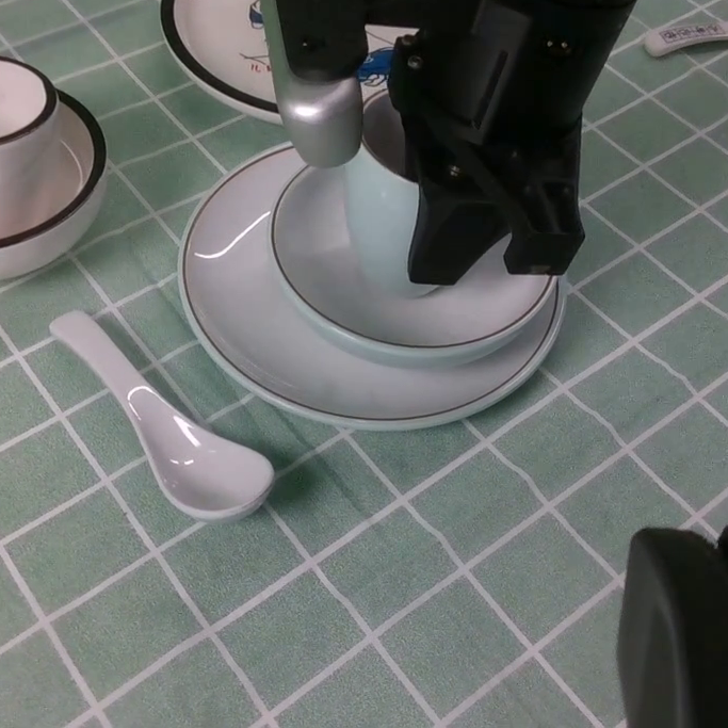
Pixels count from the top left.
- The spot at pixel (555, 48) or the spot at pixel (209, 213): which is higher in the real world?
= spot at pixel (555, 48)
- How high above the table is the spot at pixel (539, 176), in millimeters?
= 134
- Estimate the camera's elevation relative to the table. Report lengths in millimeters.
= 359
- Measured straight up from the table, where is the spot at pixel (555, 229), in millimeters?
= 130
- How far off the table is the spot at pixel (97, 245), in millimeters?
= 0
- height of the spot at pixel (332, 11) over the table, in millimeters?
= 184
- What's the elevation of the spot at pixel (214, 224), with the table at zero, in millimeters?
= 17
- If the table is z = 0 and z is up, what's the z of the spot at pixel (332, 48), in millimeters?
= 178
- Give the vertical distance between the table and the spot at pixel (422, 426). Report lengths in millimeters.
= 19
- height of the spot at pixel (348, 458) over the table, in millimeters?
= 0
